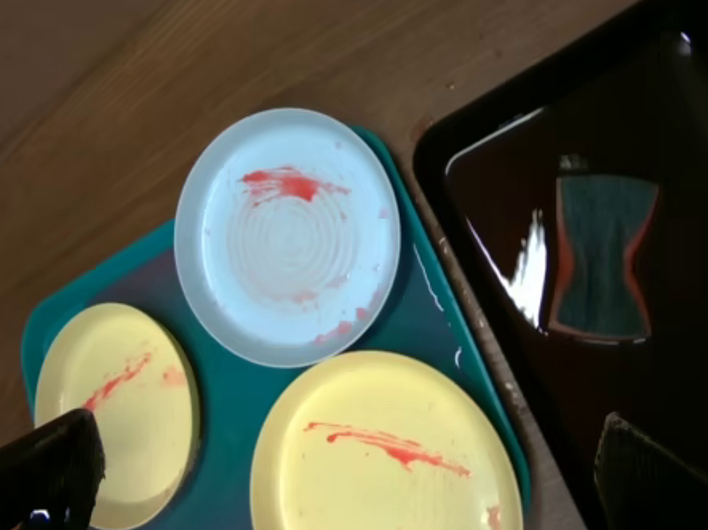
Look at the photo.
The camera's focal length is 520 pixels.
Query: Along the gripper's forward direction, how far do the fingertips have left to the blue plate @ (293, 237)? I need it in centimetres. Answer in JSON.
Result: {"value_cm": 28.7}
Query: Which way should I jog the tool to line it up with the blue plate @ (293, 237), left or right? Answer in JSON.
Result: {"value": "left"}
